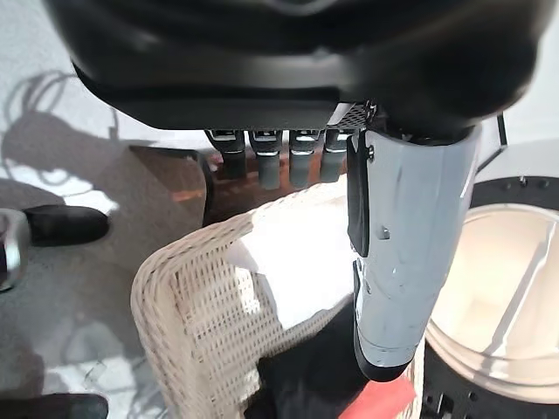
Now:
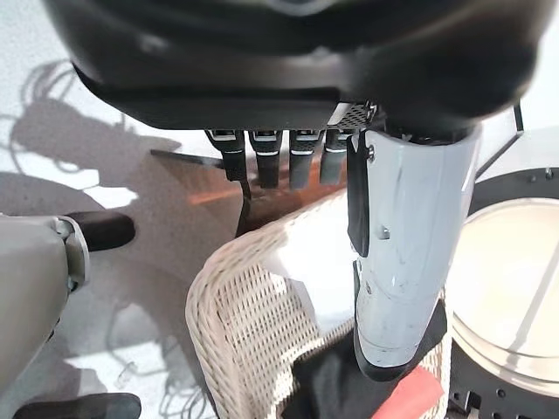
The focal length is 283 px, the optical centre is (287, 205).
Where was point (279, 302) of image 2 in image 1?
[244, 297]
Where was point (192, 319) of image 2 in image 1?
[137, 307]
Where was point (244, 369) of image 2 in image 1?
[205, 365]
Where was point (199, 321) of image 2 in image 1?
[144, 309]
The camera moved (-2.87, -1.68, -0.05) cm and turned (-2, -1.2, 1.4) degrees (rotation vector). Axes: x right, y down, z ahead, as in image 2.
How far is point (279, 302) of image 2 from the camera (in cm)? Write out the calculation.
In image 1: (244, 297)
Lens distortion: small
Corrected for the turn = (244, 297) rotated by (2, 1.2, -1.4) degrees = (253, 287)
Shift in x = 253 − 279 = -26 px
Pixels from centre = 253 − 287 = -34 px
Depth = (focal length × move right − pixels from centre × move ahead) / shift = (283 × (-2.87) − (-34) × (-0.05)) / (-26) = (-812.21 − 1.7) / (-26) = -813.91 / (-26) = 31.3 cm
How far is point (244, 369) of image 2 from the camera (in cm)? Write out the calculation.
In image 1: (205, 365)
Lens distortion: small
Corrected for the turn = (205, 365) rotated by (2, 1.2, -1.4) degrees = (217, 353)
Shift in x = 217 − 244 = -27 px
Pixels from centre = 217 − 287 = -70 px
Depth = (focal length × move right − pixels from centre × move ahead) / shift = (283 × (-2.87) − (-70) × (-0.05)) / (-27) = (-812.21 − 3.5) / (-27) = -815.71 / (-27) = 30.2 cm
